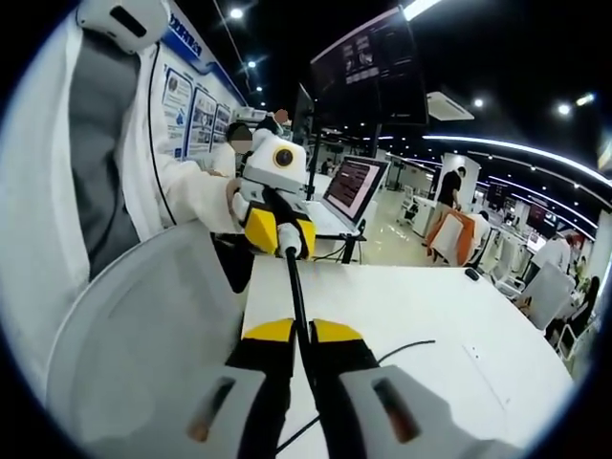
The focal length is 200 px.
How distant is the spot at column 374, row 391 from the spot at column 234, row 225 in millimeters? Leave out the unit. 301
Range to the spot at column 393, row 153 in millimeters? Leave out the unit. 4935
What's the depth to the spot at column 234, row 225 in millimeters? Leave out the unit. 309
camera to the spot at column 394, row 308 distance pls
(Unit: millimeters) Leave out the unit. 519
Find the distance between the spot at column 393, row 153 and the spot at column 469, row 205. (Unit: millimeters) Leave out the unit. 2707
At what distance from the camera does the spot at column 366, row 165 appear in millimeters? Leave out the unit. 661
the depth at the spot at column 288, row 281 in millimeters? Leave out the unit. 579
